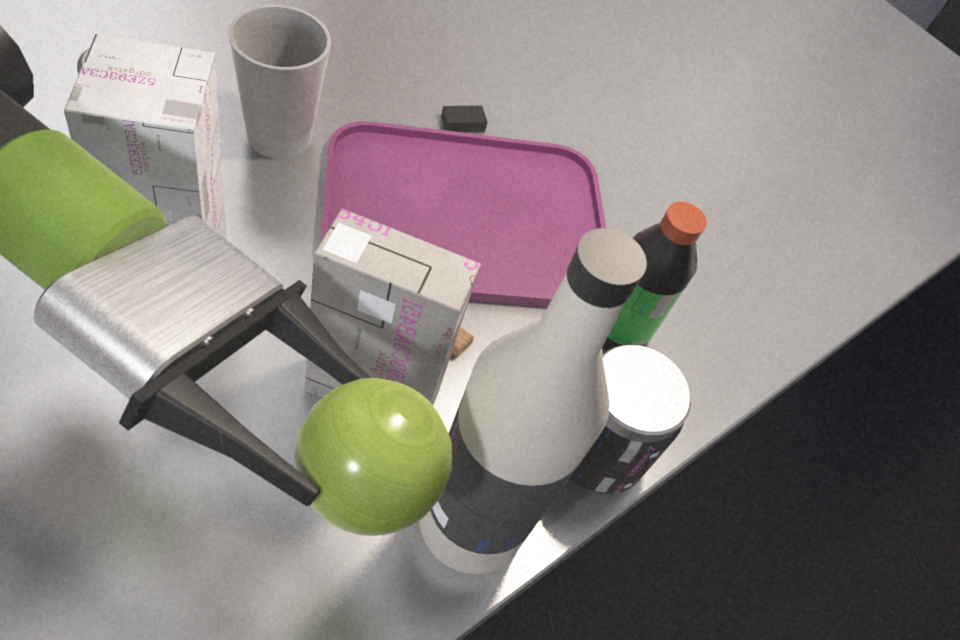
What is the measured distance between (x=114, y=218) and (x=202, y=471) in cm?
23.6

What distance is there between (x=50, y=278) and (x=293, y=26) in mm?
390

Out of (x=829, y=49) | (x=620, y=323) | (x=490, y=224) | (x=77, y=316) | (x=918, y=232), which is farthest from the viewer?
(x=829, y=49)

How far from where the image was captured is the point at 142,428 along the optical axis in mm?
585

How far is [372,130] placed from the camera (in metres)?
0.786

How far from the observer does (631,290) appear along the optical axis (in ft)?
1.165

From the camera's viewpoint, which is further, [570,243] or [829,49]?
[829,49]

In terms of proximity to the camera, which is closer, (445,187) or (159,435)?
(159,435)

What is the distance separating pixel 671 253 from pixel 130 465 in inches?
15.90

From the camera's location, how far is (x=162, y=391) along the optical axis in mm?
367

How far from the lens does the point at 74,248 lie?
1.275 ft

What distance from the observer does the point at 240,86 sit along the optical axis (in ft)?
2.275

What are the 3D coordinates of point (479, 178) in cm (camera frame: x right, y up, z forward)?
(0.0, 13.1, 78.3)

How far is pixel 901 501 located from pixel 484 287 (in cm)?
114.7

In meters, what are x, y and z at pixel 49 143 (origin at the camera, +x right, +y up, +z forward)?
(-0.206, 0.085, 0.405)

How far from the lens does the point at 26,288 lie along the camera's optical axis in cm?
62.8

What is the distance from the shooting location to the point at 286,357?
2.098 feet
